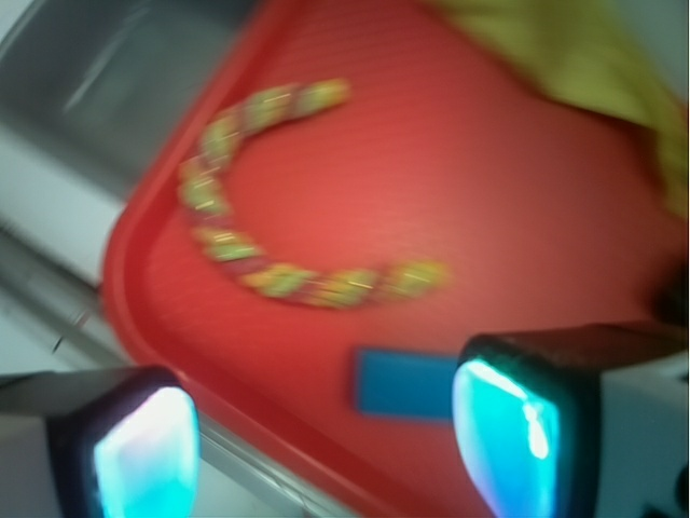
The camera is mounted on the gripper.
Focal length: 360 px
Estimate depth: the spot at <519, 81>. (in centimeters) The depth is 20.1 cm.
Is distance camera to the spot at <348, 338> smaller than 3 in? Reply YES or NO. NO
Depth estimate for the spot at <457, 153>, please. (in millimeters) Estimated at 195 mm.
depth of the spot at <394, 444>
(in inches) It's about 6.8 in away.
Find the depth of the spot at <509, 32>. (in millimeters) 186 mm from the camera.
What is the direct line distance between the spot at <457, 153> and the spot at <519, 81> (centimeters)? Looks like 6.2 cm.
